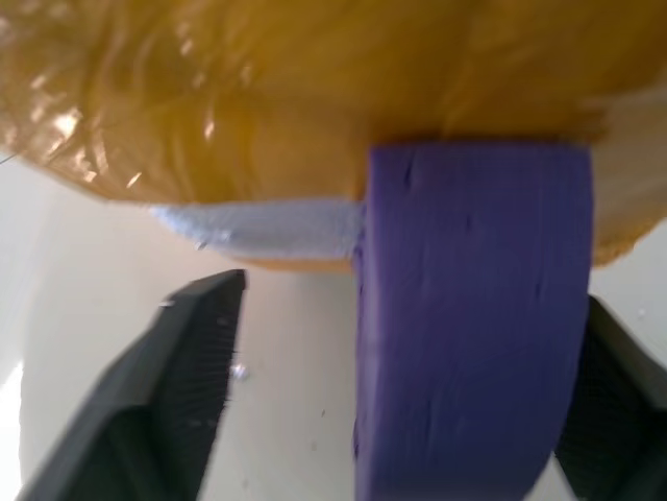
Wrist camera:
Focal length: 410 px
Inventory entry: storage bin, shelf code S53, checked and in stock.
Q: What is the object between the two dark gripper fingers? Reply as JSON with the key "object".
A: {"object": "purple block"}
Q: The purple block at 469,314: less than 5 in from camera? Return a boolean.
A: True
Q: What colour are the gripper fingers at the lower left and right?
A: Black
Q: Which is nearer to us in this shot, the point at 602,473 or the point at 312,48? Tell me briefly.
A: Looks like the point at 312,48.
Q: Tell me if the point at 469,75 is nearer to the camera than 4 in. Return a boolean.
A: True
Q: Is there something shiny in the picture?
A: Yes, there is.
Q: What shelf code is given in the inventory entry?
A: The shelf code is S53.
